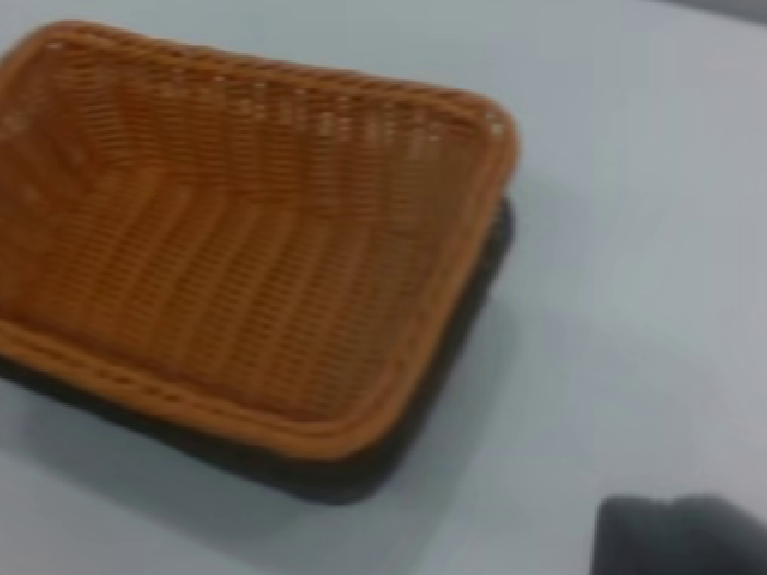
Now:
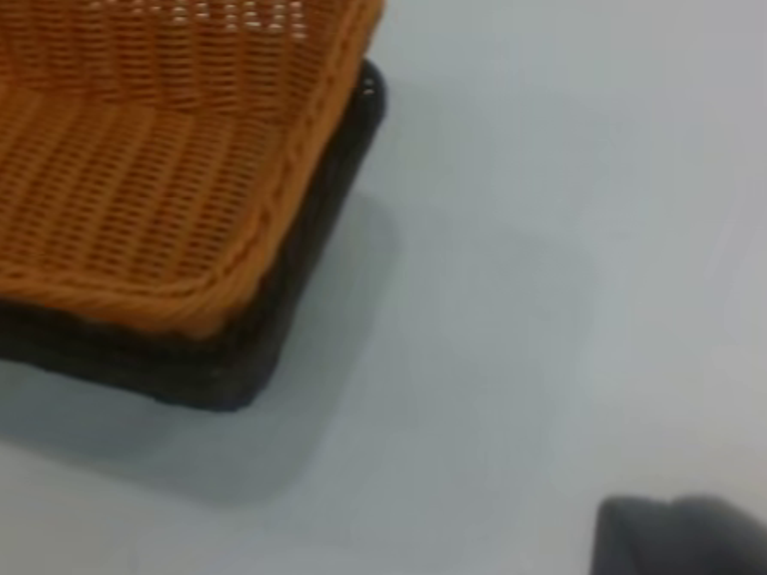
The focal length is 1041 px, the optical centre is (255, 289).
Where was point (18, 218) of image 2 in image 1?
[165, 312]
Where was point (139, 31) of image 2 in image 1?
[286, 145]
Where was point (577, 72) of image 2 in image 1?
[703, 181]
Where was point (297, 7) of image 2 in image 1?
[435, 141]
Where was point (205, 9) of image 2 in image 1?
[348, 132]
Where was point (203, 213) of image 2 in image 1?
[336, 322]
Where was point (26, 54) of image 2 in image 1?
[178, 152]
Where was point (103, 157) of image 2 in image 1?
[245, 256]
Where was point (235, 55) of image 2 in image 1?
[374, 175]
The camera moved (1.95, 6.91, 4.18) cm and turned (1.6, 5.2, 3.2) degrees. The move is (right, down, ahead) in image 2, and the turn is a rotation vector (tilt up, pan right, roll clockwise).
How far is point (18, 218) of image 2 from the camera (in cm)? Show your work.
In image 1: (165, 312)
Lens distortion: small
Without the rotation = (165, 312) rotated by (-1.6, -5.2, -3.2) degrees = (71, 349)
Shift in y = 349 - 218 = 131 px
Pixels from centre = 349 - 289 = 60 px
Depth = (focal length * move down - pixels from centre * move ahead) / shift = (1041 * 6.91 - 60 * 4.18) / 131 = (7193.31 - 250.8) / 131 = 6942.51 / 131 = 53.0 cm
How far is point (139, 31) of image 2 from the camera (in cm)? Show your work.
In image 1: (286, 145)
Lens distortion: small
Without the rotation = (286, 145) rotated by (-1.6, -5.2, -3.2) degrees = (184, 175)
Shift in y = 175 - 31 = 144 px
Pixels from centre = 175 - 289 = -114 px
Depth = (focal length * move down - pixels from centre * move ahead) / shift = (1041 * 6.91 - (-114) * 4.18) / 144 = (7193.31 - (-476.52)) / 144 = 7669.83 / 144 = 53.3 cm
